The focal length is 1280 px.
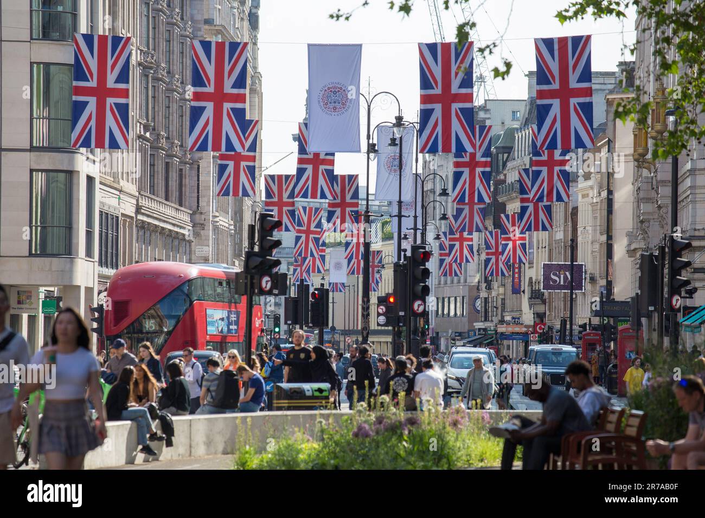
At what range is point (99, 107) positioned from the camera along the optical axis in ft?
88.9

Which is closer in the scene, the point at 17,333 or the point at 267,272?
the point at 17,333

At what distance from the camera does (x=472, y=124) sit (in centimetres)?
2861

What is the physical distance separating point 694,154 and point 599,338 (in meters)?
18.1

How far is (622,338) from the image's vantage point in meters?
43.3

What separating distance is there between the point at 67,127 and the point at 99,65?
15.3 metres

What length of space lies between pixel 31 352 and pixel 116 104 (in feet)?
48.4

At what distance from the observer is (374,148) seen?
47156mm

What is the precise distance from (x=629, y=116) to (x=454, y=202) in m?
27.0

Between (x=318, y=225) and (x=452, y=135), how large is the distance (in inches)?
812

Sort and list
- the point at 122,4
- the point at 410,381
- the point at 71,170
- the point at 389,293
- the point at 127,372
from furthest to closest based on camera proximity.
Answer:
the point at 122,4, the point at 71,170, the point at 389,293, the point at 410,381, the point at 127,372

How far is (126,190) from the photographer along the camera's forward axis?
189 feet

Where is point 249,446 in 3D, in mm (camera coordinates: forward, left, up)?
(15078, 1213, -2207)

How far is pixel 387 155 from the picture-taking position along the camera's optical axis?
52.0 metres

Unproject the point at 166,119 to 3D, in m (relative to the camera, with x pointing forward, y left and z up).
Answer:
(67.62, 9.81, 7.36)

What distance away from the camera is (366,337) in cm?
3900

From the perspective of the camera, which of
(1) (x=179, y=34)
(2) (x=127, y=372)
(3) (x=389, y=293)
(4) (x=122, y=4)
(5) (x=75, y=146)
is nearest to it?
(2) (x=127, y=372)

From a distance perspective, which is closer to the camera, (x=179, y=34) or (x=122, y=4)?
(x=122, y=4)

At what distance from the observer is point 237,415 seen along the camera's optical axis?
59.9 ft

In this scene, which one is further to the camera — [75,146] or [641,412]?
[75,146]

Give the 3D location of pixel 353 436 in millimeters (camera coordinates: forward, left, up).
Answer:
(13984, -15, -1934)

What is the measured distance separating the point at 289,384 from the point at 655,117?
29.2 meters

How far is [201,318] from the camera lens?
35.6 meters
